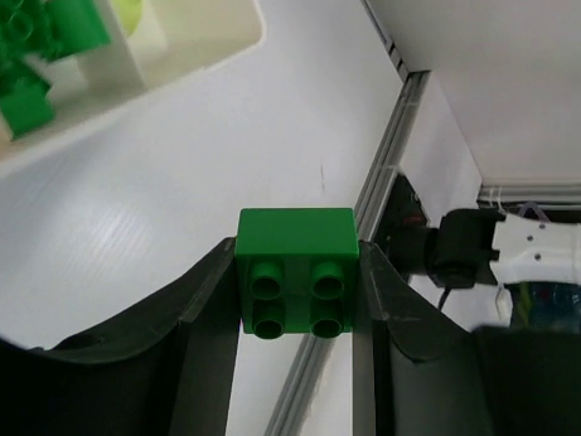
19 centimetres: is the spot at (214, 189) farther than that from the camera? Return a boolean.
True

Which object, the spot at (159, 44) or the spot at (110, 354), has more distance to the camera?
spot at (159, 44)

Is the spot at (410, 1) nearer to the camera than the spot at (333, 39), or the other way round?
spot at (333, 39)

what is distance between the spot at (454, 15) and the spot at (410, 1)
Answer in centimetres.
6.1

Compute the norm of the vector from the spot at (159, 44) to the spot at (214, 189). Answer in centimetres.
12.5

How far is the spot at (319, 85) to the spot at (110, 354) (centimetres)?
50.5

